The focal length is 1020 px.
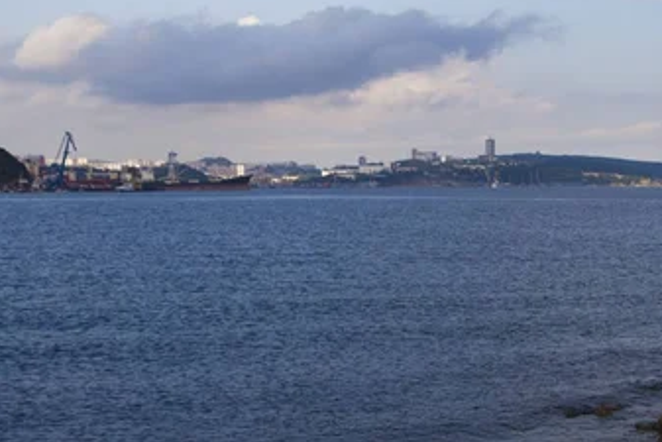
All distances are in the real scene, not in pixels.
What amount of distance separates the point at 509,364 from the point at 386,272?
34.9m

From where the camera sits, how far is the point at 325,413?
2961 cm

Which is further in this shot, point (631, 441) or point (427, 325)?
point (427, 325)

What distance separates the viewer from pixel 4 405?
3146 centimetres

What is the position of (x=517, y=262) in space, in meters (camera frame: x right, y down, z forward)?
(14.42, 3.22, 77.85)

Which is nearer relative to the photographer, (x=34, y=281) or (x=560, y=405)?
(x=560, y=405)

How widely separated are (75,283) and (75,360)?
28.7 metres

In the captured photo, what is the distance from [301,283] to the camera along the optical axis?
64487mm

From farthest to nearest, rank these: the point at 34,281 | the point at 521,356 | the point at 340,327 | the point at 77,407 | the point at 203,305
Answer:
the point at 34,281, the point at 203,305, the point at 340,327, the point at 521,356, the point at 77,407

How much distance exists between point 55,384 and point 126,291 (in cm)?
2774

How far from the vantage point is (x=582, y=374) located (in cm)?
3431

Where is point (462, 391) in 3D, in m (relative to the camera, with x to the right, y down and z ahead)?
(4.15, 5.38, 32.02)

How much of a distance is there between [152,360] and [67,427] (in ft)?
33.6

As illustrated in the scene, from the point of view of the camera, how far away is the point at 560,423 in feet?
90.8

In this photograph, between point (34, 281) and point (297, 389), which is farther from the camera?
point (34, 281)

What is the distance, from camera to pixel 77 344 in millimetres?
43017

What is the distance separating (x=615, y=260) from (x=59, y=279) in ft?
134

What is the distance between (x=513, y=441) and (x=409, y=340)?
52.0 feet

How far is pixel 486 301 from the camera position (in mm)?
54612

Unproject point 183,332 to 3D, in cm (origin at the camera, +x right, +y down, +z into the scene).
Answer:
(-639, 488, 4554)

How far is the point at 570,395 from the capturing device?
1221 inches

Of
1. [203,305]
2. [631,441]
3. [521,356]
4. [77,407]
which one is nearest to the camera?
[631,441]

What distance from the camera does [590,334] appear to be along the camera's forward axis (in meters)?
42.6
